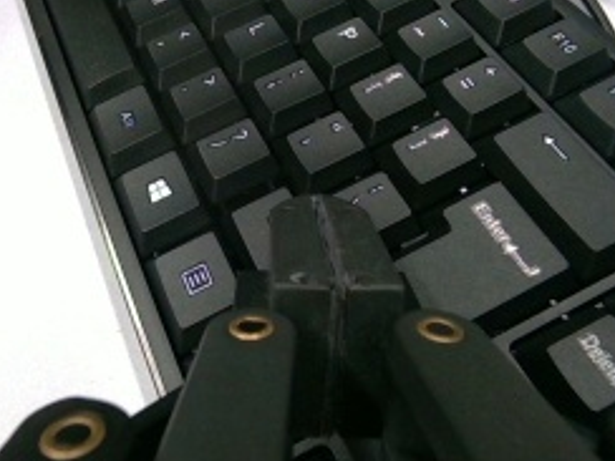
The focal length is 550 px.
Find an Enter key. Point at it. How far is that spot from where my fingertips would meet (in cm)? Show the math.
Where the fingertips would meet: pixel (302, 231), depth ≈ 11.2 cm
Enter key: pixel (492, 243), depth ≈ 10.7 cm
Forward = object depth − fingertip depth = 10.7 − 11.2 = -0.5 cm
Right of the fingertips ≈ 3.7 cm
Down from the fingertips ≈ 0.2 cm
Straight-line distance = √(forward² + right² + down²) = √((-0.5)² + 3.7² + 0.2²) = 3.7 cm
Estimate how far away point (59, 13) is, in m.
0.165
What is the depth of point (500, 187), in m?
0.112
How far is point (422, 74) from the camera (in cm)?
13.1
